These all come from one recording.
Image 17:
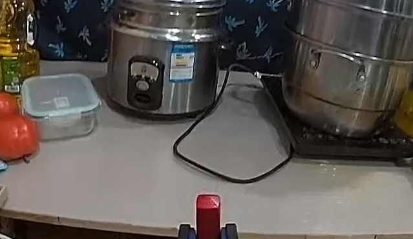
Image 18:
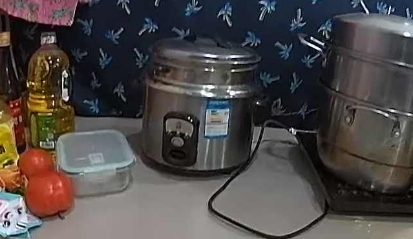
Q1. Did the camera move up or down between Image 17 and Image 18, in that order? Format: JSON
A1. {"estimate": "up"}

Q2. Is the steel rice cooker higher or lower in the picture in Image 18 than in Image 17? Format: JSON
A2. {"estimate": "lower"}

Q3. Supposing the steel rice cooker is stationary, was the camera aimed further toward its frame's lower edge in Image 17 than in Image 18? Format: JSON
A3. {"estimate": "yes"}

